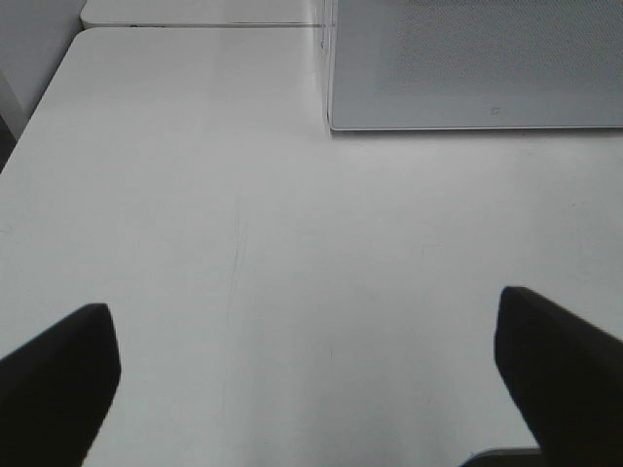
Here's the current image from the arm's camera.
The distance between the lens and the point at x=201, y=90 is 595 millimeters.
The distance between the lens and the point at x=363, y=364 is 364 millimeters.
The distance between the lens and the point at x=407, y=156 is 516 millimeters.
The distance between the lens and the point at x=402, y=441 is 329 millimeters.
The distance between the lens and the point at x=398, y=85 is 486 millimeters.
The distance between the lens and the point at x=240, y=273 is 418 millimeters.
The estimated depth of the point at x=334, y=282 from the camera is 412 millimeters.
